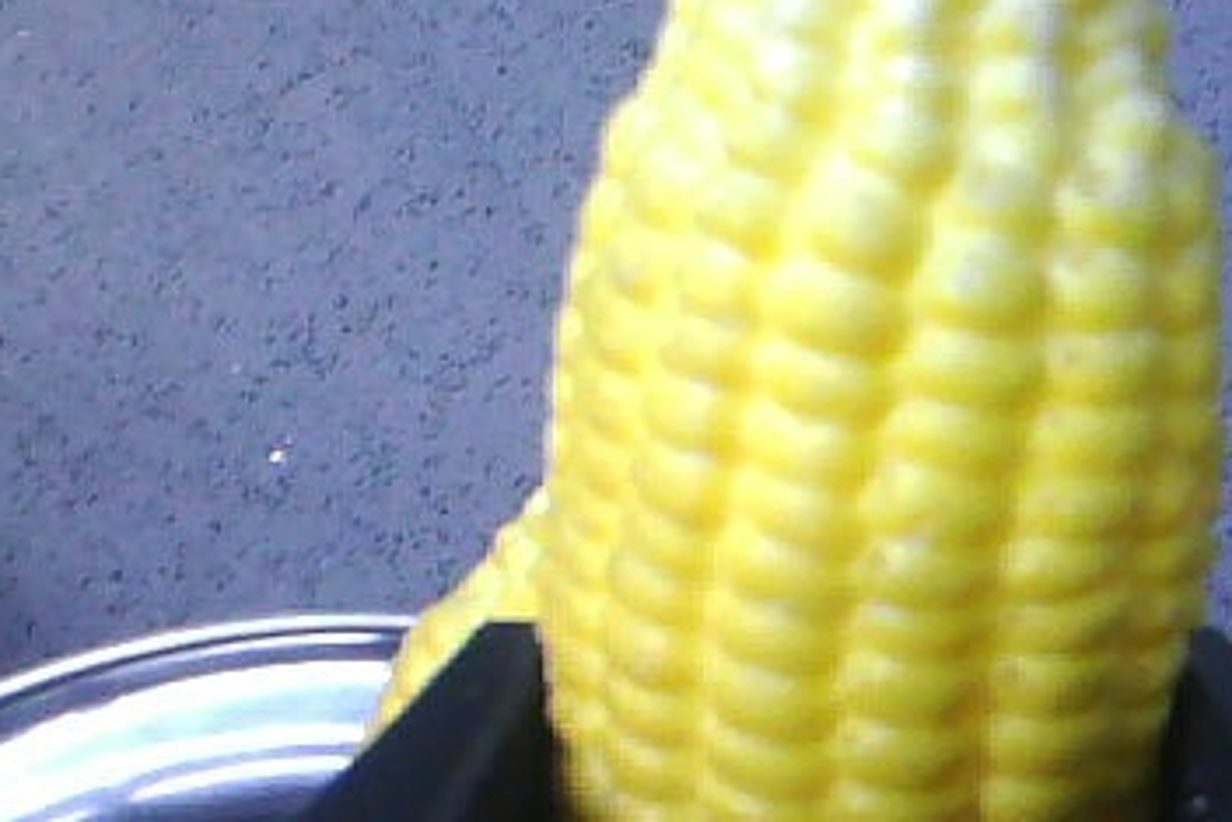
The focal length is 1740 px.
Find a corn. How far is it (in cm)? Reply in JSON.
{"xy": [862, 547], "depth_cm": 9.0}
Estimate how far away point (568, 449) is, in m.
0.102
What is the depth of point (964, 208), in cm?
8.9
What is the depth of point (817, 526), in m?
0.090
